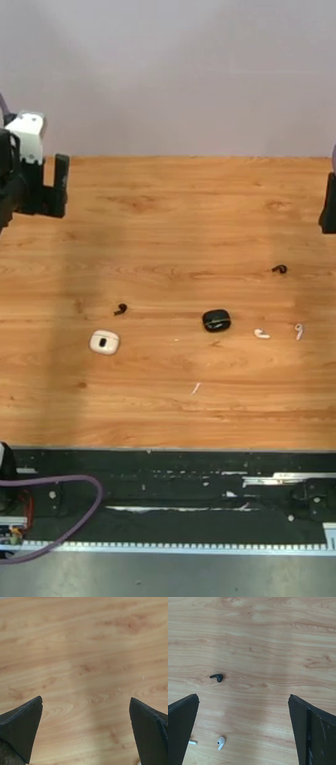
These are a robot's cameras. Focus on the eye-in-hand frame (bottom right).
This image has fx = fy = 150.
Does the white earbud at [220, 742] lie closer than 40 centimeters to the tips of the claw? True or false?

true

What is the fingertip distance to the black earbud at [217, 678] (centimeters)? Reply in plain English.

About 19.0 centimeters.

